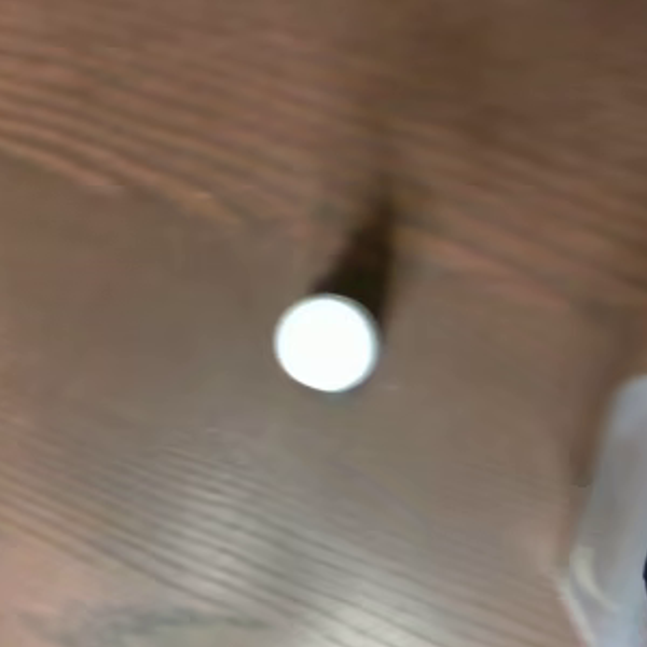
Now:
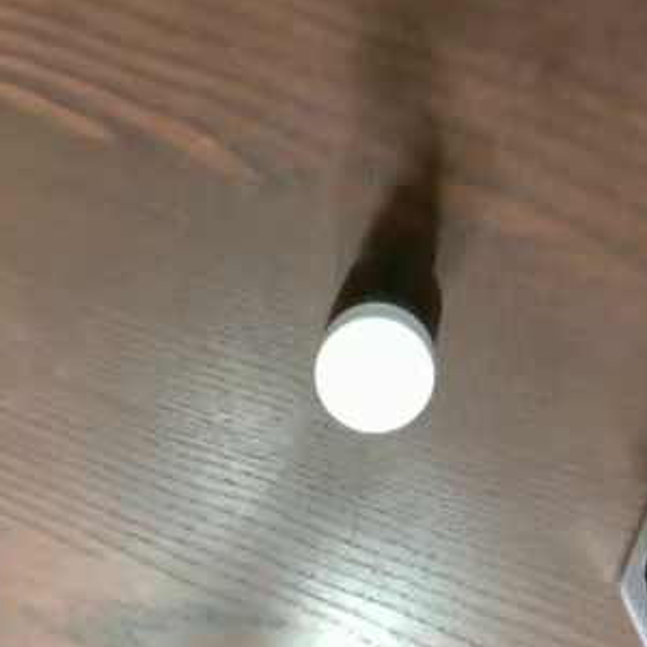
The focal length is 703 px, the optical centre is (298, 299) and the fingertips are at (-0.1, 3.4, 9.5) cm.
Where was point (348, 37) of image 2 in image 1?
[318, 114]
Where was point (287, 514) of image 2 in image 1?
[264, 519]
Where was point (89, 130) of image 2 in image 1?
[103, 187]
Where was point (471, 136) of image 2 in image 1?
[417, 191]
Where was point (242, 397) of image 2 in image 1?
[225, 413]
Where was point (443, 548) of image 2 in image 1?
[401, 549]
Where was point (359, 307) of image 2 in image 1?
[314, 298]
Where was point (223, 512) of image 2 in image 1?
[206, 518]
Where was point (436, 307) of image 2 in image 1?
[389, 329]
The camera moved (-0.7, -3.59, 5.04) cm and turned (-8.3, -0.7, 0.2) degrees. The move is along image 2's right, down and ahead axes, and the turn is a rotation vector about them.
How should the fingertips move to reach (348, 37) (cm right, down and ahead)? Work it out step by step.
Same point in image 1: (318, 114)
Lens distortion: small
With the camera's turn undone = (318, 114) rotated by (8.3, 0.7, -0.2) degrees = (327, 0)
Parallax in y = 0 - 37 = -37 px
Pixels from centre = 0 - 299 = -299 px
Depth = (focal length * move down - pixels from centre * move ahead) / parallax = (703 * (-3.59) - (-299) * 5.04) / (-37) = (-2523.77 - (-1506.96)) / (-37) = -1016.81 / (-37) = 27.5 cm
Right of the camera = (x - centre x) * depth / focal length = (348 - 298) * 27.5 / 703 = 2.0 cm
Down from the camera = (y - centre y) * depth / focal length = (37 - 299) * 27.5 / 703 = -10.2 cm
Offset = (right, down, depth) - fingertips = (2.0, -10.2, 27.5) - (-0.1, 3.4, 9.5) = (2.1, -13.6, 18.0) cm
Between the fingers? no
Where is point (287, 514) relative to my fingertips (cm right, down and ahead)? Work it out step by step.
Same point in image 1: (264, 519)
Lens distortion: small
With the camera's turn undone = (264, 519) rotated by (8.3, 0.7, -0.2) degrees = (274, 411)
Parallax in y = 411 - 514 = -103 px
Pixels from centre = 411 - 299 = 112 px
Depth = (focal length * move down - pixels from centre * move ahead) / parallax = (703 * (-3.59) - 112 * 5.04) / (-103) = (-2523.77 - 564.48) / (-103) = -3088.25 / (-103) = 30.0 cm
Right of the camera = (x - centre x) * depth / focal length = (287 - 298) * 30.0 / 703 = -0.5 cm
Down from the camera = (y - centre y) * depth / focal length = (514 - 299) * 30.0 / 703 = 9.2 cm
Offset = (right, down, depth) - fingertips = (-0.5, 9.2, 30.0) - (-0.1, 3.4, 9.5) = (-0.4, 5.8, 20.5) cm
Between the fingers? no
